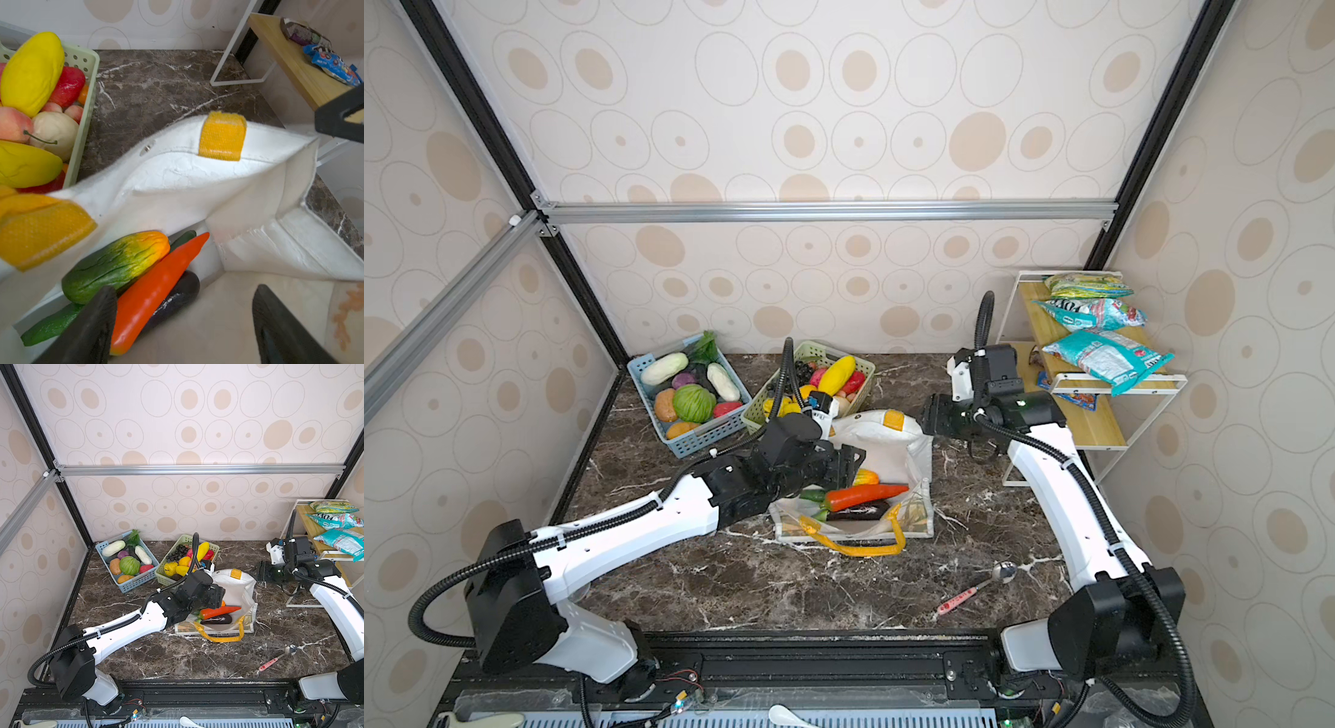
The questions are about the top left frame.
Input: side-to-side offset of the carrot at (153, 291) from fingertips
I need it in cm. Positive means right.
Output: -3.2
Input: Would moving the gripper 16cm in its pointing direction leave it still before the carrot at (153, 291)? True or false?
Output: false
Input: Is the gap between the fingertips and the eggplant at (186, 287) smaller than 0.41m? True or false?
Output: true
